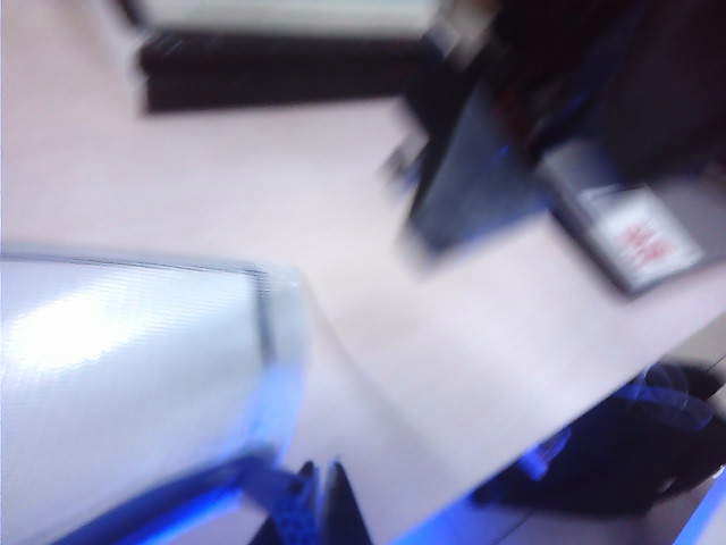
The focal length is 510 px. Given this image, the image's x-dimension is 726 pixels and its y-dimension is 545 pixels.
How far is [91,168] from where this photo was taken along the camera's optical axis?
0.324 metres

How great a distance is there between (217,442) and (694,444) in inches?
30.80

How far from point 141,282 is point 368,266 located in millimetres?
143

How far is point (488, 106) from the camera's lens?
156 mm

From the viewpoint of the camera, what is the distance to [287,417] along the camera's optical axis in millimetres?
268

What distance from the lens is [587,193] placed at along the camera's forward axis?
45.0cm

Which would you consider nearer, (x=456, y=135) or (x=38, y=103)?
(x=456, y=135)

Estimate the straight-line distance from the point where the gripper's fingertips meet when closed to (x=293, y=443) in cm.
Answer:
17.9

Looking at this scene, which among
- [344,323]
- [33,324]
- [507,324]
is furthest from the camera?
[507,324]

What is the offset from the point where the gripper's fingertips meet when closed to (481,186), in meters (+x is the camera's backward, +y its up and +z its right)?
(-0.043, 0.061, 0.038)

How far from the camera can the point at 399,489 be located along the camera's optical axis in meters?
0.268

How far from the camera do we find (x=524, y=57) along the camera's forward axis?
0.167 meters

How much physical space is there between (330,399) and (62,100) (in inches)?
10.67

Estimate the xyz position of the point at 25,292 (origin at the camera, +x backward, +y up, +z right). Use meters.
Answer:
(-0.255, -0.009, -0.171)

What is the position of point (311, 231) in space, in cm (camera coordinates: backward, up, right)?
(-35.3, 2.9, -4.2)

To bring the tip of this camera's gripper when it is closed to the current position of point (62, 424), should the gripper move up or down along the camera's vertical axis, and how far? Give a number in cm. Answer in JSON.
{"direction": "down", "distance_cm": 2.5}

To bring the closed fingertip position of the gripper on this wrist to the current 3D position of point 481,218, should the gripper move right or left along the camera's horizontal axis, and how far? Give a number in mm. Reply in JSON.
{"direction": "right", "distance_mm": 37}

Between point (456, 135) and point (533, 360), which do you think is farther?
point (533, 360)

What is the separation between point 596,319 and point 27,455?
36.1 cm

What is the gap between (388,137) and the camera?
445mm

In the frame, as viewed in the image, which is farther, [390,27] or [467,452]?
[390,27]

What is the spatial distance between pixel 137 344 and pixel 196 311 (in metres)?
0.035

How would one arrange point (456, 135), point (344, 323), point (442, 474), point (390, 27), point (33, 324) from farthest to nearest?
point (390, 27) > point (344, 323) > point (442, 474) > point (33, 324) > point (456, 135)

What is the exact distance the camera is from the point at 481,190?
13.7cm

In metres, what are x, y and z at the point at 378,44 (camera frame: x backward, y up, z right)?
(-0.443, 0.196, 0.005)

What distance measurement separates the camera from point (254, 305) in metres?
0.293

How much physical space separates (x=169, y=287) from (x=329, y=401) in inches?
4.17
